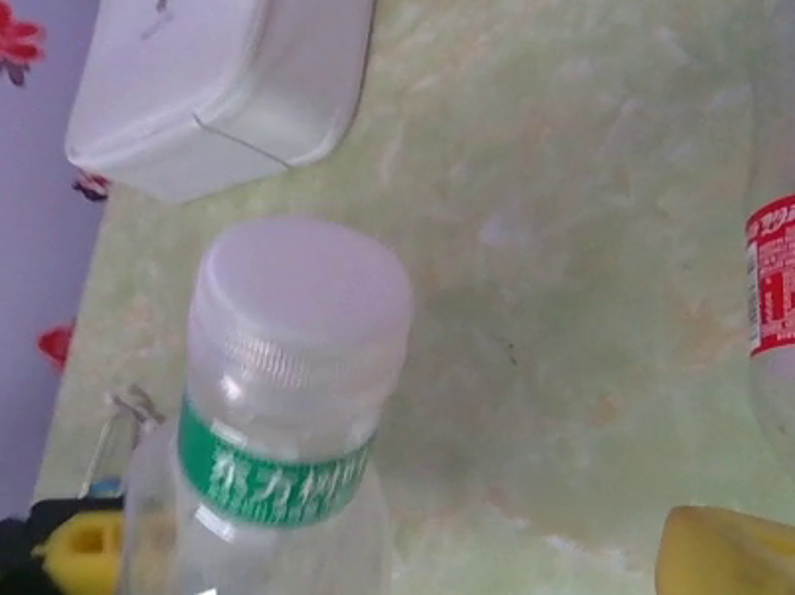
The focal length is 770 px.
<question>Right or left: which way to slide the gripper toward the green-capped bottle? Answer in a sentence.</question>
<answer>The answer is left.</answer>
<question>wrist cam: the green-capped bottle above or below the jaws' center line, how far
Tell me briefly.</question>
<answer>Estimate: 1.7 in down.</answer>
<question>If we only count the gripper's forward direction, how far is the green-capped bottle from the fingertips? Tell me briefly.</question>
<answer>Around 1.5 in forward.</answer>
